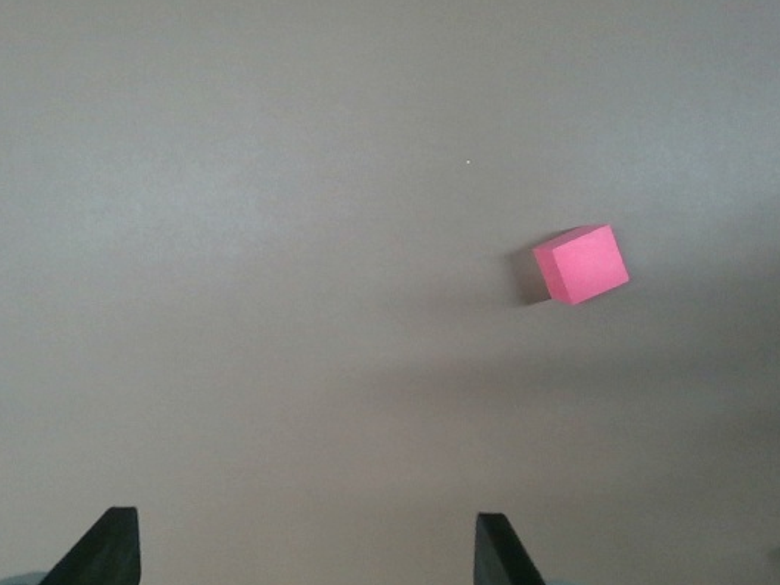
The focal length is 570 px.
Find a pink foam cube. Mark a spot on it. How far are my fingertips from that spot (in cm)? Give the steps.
Where the fingertips would meet: pixel (307, 545), depth ≈ 16.4 cm
Pink foam cube: pixel (580, 263), depth ≈ 54.8 cm
Ahead = object depth - fingertip depth = 54.8 - 16.4 = 38.4 cm
Right of the fingertips ≈ 23.8 cm
Down from the fingertips ≈ -12.6 cm
Straight-line distance = √(ahead² + right² + down²) = √(38.4² + 23.8² + (-12.6)²) = 46.9 cm
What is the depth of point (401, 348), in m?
0.625
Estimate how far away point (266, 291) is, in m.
0.619
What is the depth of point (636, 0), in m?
0.565
